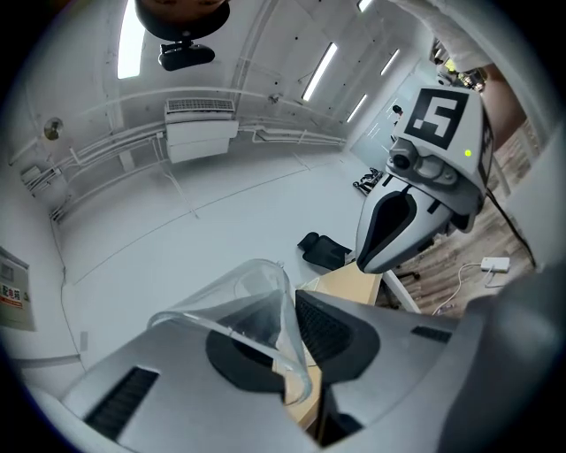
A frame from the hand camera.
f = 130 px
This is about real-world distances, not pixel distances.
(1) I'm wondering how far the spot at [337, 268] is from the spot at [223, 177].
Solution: 2.01 m
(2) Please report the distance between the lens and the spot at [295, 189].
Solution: 2.37 m
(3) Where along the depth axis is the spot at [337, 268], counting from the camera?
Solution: 1.41 m
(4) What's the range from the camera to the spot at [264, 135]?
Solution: 2.15 m
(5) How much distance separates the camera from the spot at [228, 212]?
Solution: 1.60 m
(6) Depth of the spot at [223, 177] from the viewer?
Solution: 1.87 m
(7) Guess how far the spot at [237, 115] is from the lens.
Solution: 1.92 m
